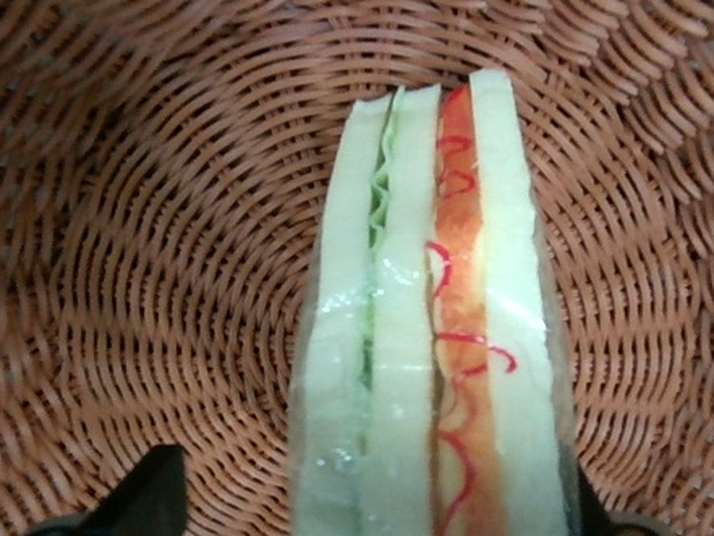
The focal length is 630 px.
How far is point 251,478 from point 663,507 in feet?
0.461

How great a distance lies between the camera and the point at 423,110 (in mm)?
167

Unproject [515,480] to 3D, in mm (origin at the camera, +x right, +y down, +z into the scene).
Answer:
(30, 41, 117)

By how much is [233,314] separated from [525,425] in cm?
11.8

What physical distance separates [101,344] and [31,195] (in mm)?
52

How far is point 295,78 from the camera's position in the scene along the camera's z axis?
0.195 meters

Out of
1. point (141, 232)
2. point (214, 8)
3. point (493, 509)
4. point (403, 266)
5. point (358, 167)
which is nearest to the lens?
point (493, 509)

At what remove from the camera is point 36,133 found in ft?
0.634

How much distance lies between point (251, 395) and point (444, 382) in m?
0.108

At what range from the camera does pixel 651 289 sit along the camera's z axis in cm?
19.5

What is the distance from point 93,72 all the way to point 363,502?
144 millimetres

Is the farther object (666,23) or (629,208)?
(629,208)

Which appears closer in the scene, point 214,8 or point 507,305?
point 507,305

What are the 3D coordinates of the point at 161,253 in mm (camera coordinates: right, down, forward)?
(-63, -5, 211)

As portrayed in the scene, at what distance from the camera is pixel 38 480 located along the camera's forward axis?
0.216 metres

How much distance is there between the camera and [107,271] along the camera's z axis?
0.697 feet

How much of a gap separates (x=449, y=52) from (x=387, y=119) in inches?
1.44

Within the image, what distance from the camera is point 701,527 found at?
189mm

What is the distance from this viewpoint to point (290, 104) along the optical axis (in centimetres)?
19.9

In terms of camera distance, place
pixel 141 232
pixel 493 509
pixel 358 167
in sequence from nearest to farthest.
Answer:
pixel 493 509 < pixel 358 167 < pixel 141 232

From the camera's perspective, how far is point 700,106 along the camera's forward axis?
165 mm

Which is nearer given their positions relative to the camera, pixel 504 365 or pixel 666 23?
pixel 504 365

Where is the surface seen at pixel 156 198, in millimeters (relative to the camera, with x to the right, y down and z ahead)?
(-63, -22, 207)
